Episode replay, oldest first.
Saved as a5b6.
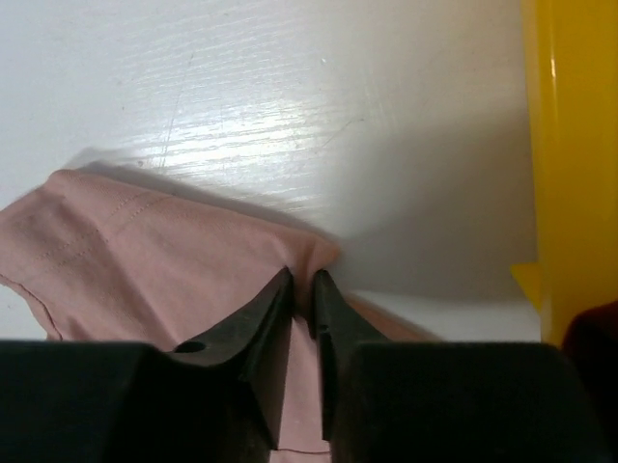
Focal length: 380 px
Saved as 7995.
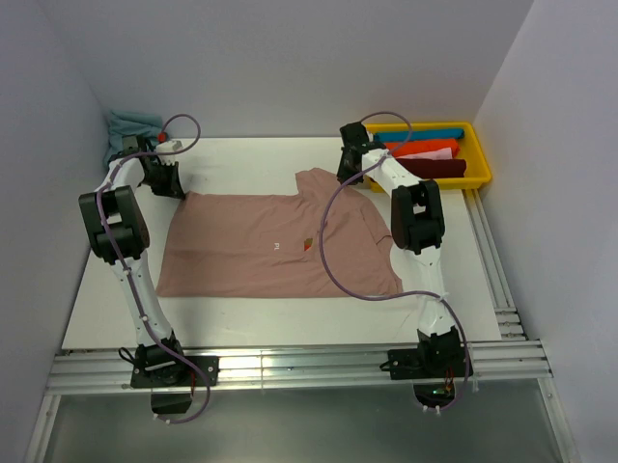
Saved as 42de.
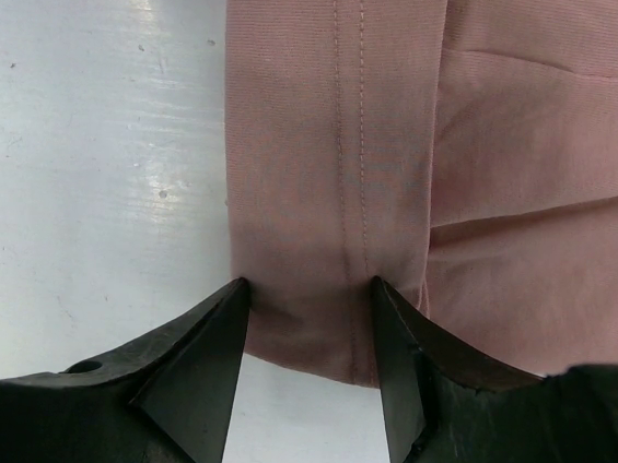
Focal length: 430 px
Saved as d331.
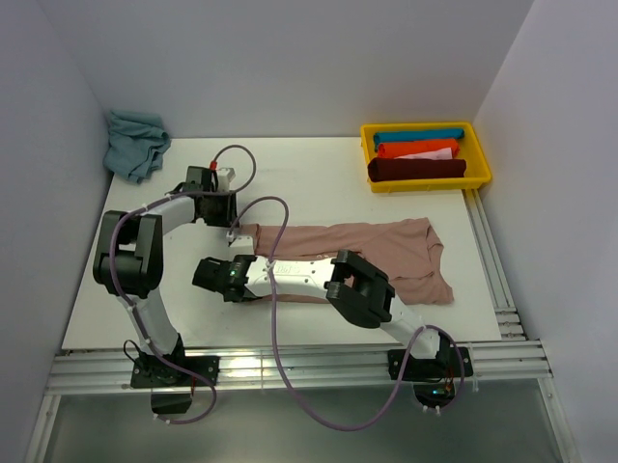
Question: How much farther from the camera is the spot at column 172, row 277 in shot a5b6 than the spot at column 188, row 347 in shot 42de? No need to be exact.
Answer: 6 cm.

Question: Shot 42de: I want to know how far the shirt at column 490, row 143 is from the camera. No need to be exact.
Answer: About 13 cm.

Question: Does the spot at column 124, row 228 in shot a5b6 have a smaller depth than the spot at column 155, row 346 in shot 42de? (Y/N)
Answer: N.

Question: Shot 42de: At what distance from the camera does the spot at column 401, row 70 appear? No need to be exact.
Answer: About 12 cm.

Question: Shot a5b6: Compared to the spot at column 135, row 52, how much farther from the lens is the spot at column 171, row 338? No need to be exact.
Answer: About 4 cm.

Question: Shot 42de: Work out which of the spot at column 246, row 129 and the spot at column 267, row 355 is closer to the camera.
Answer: The spot at column 246, row 129.

